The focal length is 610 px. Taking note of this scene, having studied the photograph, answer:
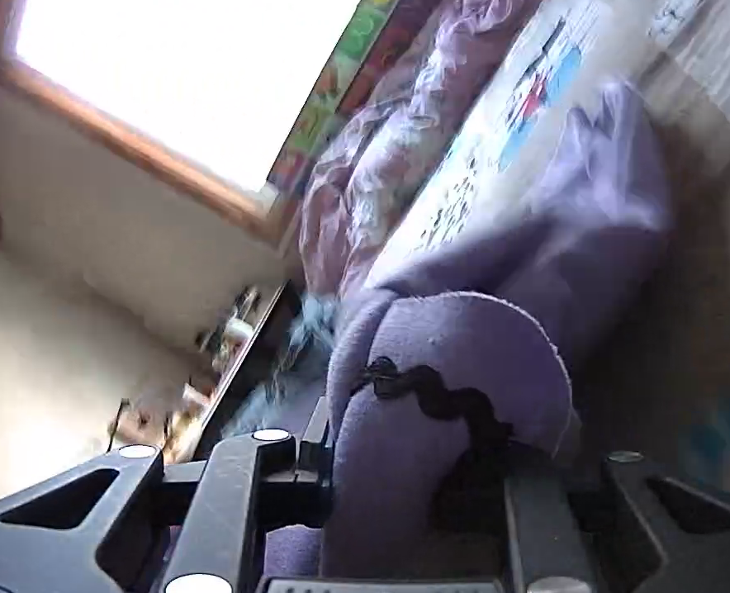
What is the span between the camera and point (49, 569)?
57 millimetres

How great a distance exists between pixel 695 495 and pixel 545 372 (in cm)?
3.7

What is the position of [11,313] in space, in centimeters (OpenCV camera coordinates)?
(-149.6, 8.5, 231.0)

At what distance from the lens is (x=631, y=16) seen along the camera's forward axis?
0.506 m

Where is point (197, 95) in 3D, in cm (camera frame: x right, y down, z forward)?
(-59.9, -71.0, 205.8)

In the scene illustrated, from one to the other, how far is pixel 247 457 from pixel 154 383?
2502 millimetres

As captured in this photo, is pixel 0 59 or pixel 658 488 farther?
pixel 0 59

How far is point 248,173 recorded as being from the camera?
7.124 ft

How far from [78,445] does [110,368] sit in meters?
0.411

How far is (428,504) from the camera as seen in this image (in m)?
0.098

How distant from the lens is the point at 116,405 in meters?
2.254

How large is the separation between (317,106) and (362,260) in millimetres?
577

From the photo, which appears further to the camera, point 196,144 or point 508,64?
point 196,144

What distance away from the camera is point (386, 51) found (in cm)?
174.2

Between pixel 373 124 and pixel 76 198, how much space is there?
138.7 cm

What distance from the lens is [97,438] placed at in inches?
82.93

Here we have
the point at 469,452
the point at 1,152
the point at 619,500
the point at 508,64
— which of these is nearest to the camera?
the point at 619,500

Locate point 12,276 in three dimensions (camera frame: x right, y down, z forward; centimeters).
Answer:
(-158.1, -7.6, 244.5)

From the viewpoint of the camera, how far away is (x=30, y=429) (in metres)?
1.989

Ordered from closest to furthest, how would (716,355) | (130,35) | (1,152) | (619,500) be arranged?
1. (619,500)
2. (716,355)
3. (130,35)
4. (1,152)

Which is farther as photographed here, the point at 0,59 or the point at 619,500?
the point at 0,59

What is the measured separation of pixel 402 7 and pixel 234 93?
68.6 centimetres

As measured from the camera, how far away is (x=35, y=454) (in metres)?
1.924
